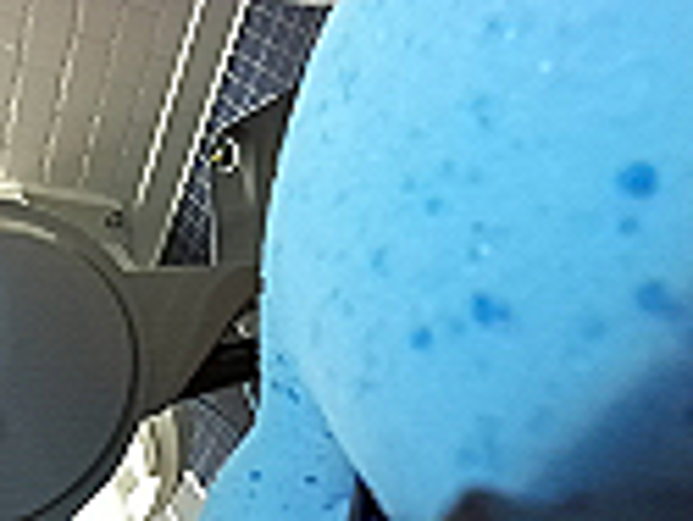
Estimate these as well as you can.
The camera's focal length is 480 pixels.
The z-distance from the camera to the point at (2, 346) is 174 mm.
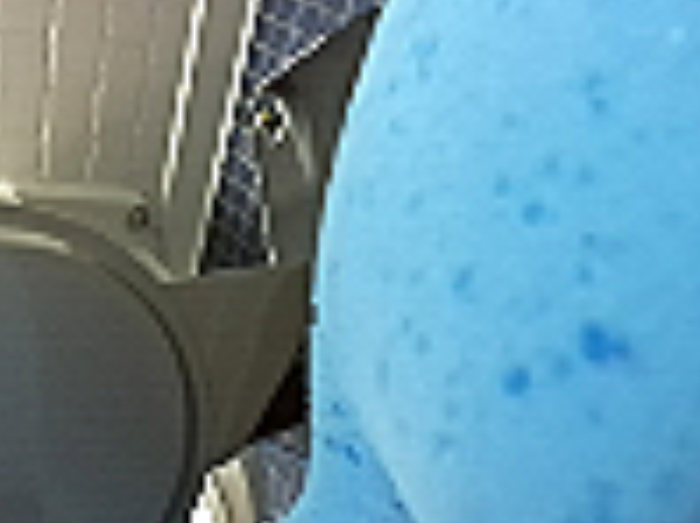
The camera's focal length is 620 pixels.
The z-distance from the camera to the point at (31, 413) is 181 mm.
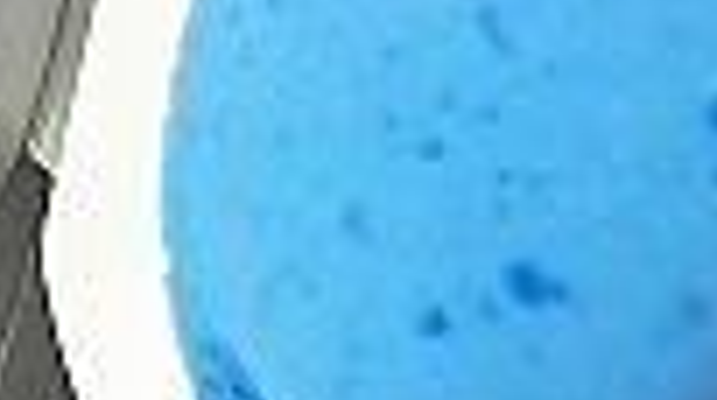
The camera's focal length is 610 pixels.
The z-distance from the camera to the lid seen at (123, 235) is 262 mm.
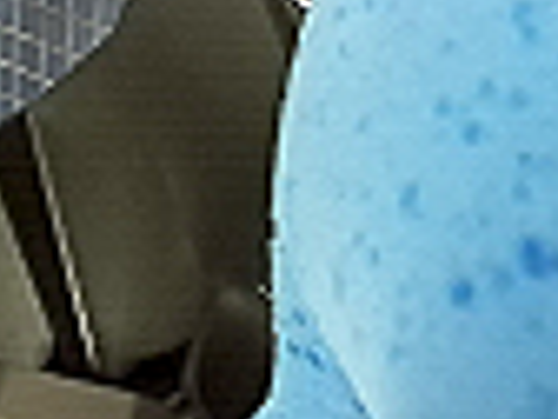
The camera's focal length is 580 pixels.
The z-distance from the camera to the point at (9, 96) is 932 mm.
